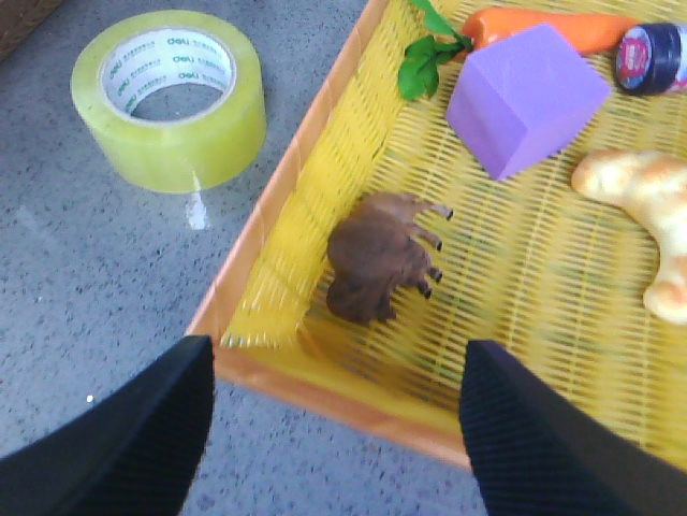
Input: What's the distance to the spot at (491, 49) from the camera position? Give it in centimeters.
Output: 30.6 cm
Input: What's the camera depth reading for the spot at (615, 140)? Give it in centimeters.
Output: 35.6 cm
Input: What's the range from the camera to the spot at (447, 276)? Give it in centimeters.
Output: 30.1 cm
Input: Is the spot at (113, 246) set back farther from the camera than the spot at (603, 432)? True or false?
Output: True
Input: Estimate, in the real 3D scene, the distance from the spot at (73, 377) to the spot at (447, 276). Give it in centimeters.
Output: 20.7 cm
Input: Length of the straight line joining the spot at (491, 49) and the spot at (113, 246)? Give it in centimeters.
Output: 24.8 cm
